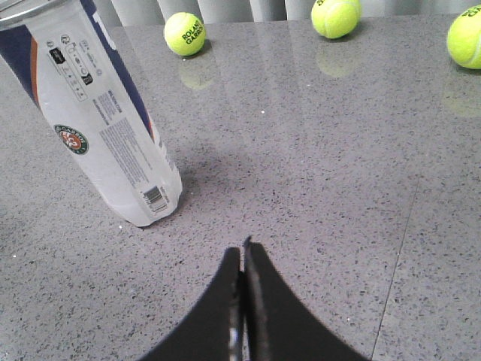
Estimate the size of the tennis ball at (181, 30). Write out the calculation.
Physical span: about 6.8 cm
Edge pixels: (169, 18), (200, 49)
Span in pixels = sqrt((200 - 169)^2 + (49 - 18)^2) = 44 px
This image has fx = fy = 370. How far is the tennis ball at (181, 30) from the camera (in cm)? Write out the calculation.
Distance = focal length * physical span / span in pixels = 370 * 6.8 / 44 = 57.2 cm
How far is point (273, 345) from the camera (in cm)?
6.5
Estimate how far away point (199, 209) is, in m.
0.348
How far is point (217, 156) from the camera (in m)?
0.402
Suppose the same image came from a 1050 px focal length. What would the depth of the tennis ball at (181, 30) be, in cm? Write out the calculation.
Distance = focal length * physical span / span in pixels = 1050 * 6.8 / 44 = 162.3 cm
